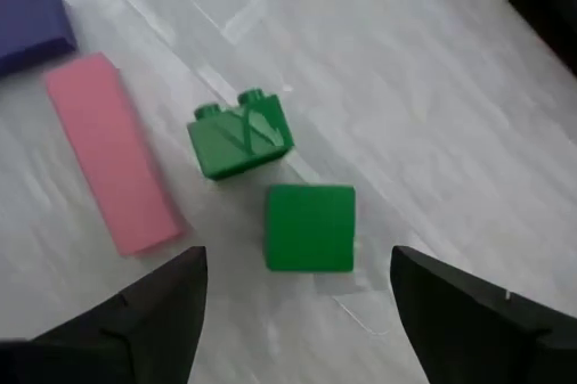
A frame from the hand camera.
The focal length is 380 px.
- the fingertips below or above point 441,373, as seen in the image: above
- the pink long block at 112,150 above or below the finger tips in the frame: above
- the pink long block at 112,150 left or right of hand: left
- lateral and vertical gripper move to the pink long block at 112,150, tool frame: left by 6.7 centimetres, up by 2.6 centimetres
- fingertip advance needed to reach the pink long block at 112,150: 4.3 centimetres
